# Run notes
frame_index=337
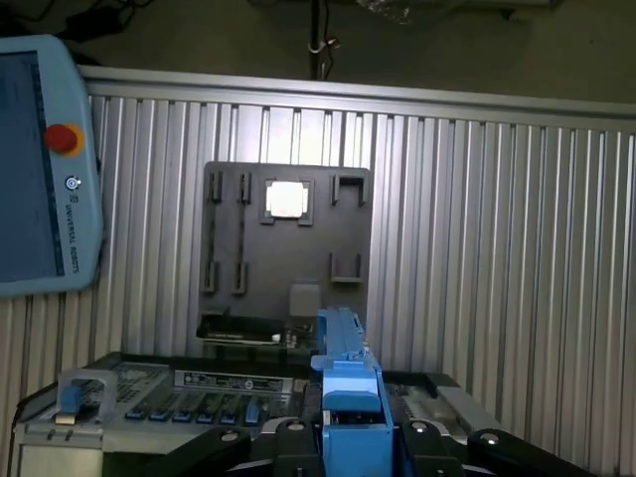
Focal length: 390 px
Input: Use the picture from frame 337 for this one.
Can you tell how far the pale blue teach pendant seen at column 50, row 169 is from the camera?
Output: 44.6 cm
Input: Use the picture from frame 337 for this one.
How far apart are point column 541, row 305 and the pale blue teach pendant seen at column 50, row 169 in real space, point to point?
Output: 61.8 cm
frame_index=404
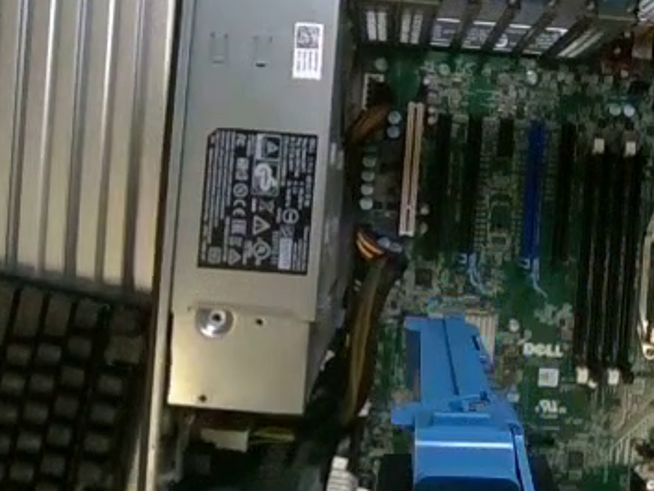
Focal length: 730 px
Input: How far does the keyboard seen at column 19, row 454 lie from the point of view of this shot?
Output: 49.6 cm
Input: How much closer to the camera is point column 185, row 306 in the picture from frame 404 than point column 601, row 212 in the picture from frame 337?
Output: 15.8 cm
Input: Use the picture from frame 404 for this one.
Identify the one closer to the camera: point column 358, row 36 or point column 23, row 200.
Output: point column 358, row 36
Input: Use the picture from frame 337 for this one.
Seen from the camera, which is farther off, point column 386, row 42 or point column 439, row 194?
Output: point column 386, row 42
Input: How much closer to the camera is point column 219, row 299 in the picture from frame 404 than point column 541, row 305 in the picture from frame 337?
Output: 15.2 cm
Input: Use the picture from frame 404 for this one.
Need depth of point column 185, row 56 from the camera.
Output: 33.6 cm
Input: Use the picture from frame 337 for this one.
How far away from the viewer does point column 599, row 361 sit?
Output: 49.6 cm
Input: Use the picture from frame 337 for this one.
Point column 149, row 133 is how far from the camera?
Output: 48.4 cm
